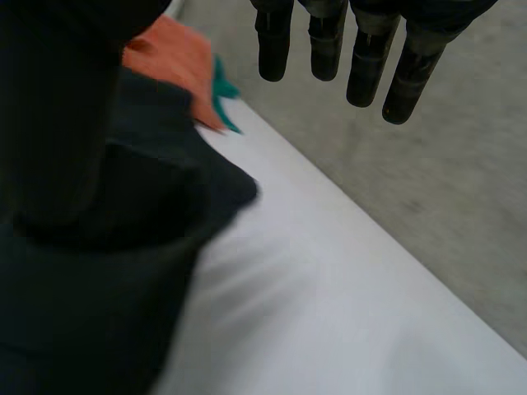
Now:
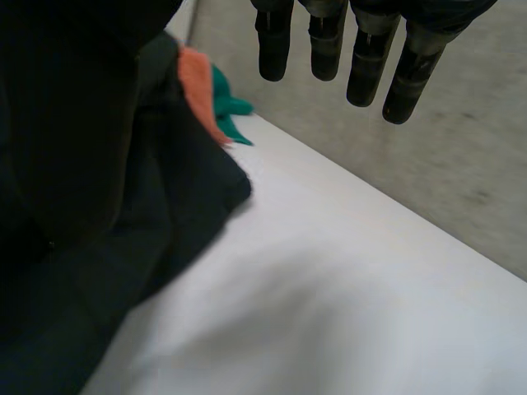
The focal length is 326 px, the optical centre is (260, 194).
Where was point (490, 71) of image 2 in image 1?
[442, 109]
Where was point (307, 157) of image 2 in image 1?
[285, 150]
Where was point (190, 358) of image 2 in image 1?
[220, 306]
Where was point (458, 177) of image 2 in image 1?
[403, 188]
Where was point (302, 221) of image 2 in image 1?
[284, 210]
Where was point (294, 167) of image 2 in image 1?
[275, 159]
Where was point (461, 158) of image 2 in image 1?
[408, 173]
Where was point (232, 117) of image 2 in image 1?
[222, 100]
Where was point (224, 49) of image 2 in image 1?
[218, 29]
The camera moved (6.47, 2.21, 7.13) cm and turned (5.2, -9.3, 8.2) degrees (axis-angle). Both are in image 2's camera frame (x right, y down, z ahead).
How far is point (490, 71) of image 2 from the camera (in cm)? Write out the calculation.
In image 1: (442, 109)
Lens distortion: small
Without the rotation = (442, 109) rotated by (-5.2, 9.3, -8.2) degrees = (499, 102)
Shift in y = 102 - 71 = 31 px
Pixels from centre = 102 - 194 = -92 px
Depth = (focal length · move down - pixels from centre · move ahead) / shift = (326 · 2.21 - (-92) · 7.13) / 31 = (720.46 - (-655.96)) / 31 = 1376.42 / 31 = 44.4 cm
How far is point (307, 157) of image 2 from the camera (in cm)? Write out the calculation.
In image 1: (285, 150)
Lens distortion: small
Without the rotation = (285, 150) rotated by (-5.2, 9.3, -8.2) degrees = (334, 172)
Shift in x = 334 - 307 = 27 px
Pixels from centre = 334 - 260 = 74 px
Depth = (focal length · move right - pixels from centre · move ahead) / shift = (326 · 6.47 - 74 · 7.13) / 27 = (2109.22 - 527.62) / 27 = 1581.6 / 27 = 58.6 cm
